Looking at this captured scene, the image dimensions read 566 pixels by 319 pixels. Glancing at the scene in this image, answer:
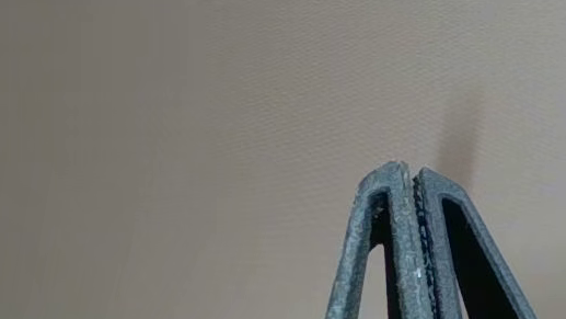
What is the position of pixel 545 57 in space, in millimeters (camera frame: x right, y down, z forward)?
(172, -66, 459)

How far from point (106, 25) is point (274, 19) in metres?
0.103

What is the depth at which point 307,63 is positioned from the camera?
46.6 centimetres

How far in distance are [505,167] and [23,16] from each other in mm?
336

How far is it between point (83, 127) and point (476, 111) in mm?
268

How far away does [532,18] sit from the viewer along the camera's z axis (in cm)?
44.3

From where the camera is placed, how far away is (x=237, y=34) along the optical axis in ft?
1.498

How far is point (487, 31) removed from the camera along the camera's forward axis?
45.0 centimetres

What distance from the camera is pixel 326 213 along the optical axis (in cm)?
53.8

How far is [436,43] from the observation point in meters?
0.456

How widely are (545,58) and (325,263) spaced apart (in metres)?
0.231

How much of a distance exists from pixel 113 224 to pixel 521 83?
31.4 cm

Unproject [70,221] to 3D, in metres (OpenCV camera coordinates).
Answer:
(-0.158, 0.048, 0.548)

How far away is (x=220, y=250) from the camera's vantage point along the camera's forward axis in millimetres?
561

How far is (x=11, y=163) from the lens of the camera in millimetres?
518

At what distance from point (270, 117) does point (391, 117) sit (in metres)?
0.082

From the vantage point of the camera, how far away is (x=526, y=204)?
529 mm

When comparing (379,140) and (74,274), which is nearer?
(379,140)

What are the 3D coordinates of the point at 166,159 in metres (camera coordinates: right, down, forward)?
(-0.080, 0.001, 0.513)
